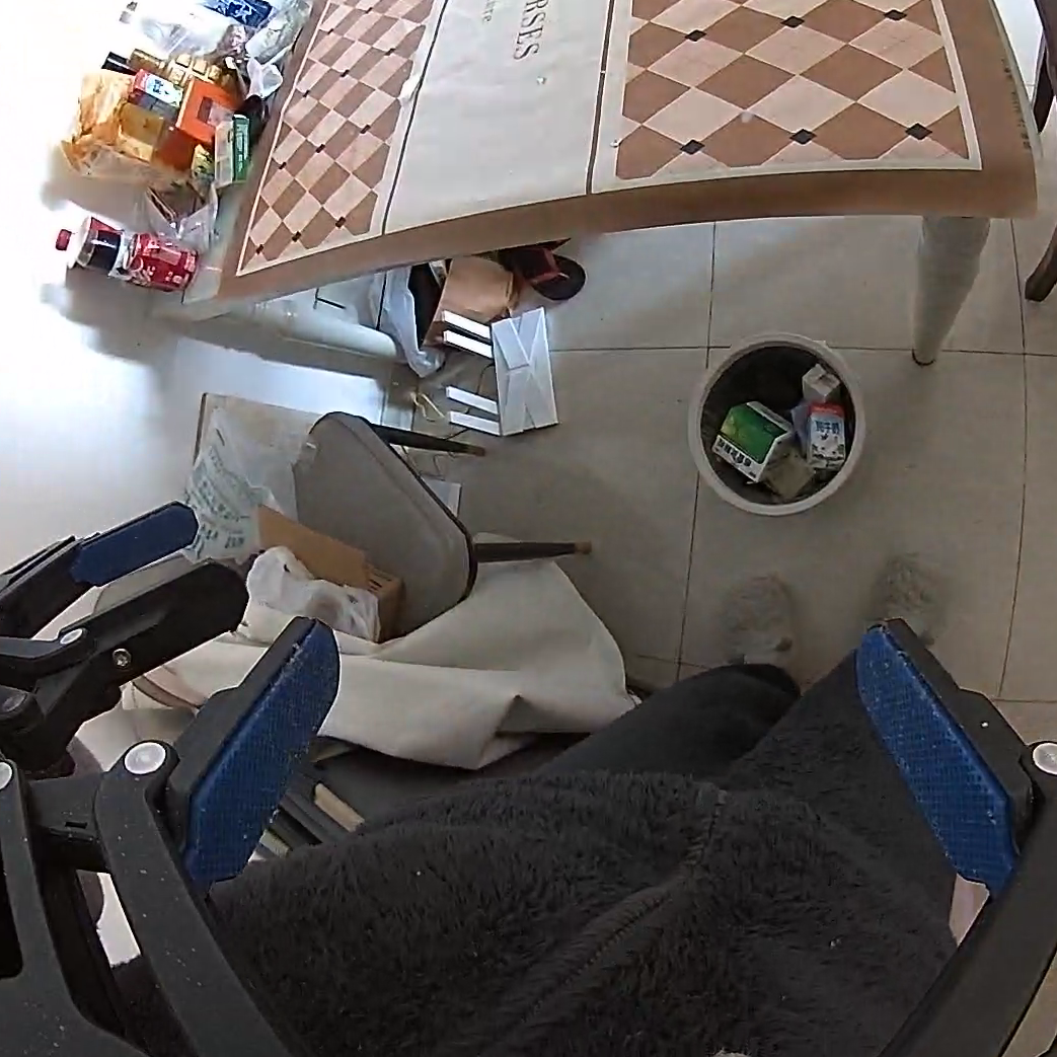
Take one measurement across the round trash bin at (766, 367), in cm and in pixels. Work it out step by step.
Actual span ≈ 23.8 cm
Edge pixels: (688, 424), (857, 424)
Span in the image = 857 - 688 = 169 px
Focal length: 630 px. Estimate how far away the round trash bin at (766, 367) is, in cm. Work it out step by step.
Distance from the camera = focal length * actual span / span in the image = 630 * 23.8 / 169 = 88.7 cm
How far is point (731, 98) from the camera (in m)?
0.409
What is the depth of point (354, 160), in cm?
60.1
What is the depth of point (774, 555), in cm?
104.4
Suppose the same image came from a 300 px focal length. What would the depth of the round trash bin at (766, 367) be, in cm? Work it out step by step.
Distance from the camera = focal length * actual span / span in the image = 300 * 23.8 / 169 = 42.2 cm
